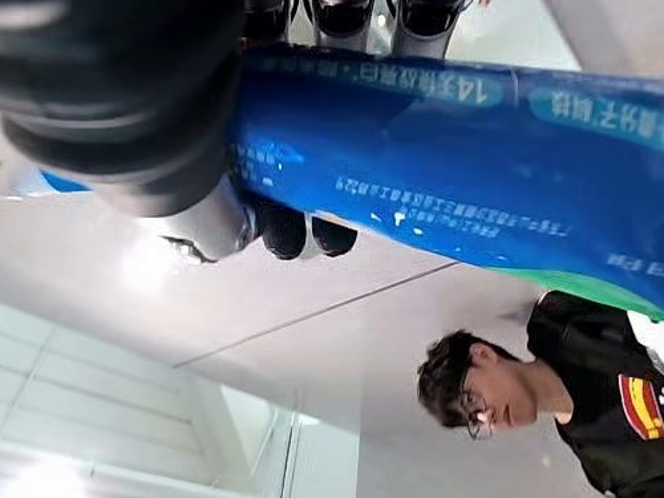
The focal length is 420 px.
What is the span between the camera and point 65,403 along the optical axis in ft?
5.428

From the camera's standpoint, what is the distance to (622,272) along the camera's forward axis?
132mm

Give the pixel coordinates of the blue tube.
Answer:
(499, 175)

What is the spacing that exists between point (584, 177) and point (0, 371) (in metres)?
1.996

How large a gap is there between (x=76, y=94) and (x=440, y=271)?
82.7cm

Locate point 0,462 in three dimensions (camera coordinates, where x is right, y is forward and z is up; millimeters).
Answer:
(-1208, 1421, -780)

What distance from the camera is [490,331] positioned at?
3.185 ft

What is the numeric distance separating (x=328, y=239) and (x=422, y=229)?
5.2 cm

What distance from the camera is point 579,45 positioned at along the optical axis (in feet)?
1.686

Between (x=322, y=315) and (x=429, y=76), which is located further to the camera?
(x=322, y=315)

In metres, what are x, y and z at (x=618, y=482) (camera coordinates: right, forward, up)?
(0.488, 0.725, -0.400)

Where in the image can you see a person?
(566,401)

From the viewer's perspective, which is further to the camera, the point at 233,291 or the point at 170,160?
the point at 233,291

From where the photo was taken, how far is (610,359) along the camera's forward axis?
0.678 m

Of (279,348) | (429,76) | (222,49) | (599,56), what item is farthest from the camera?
(279,348)

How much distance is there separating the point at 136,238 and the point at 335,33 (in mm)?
855

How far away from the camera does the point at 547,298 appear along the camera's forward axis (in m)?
0.797

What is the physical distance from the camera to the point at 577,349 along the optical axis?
72.2 cm

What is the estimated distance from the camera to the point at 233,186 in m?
0.110
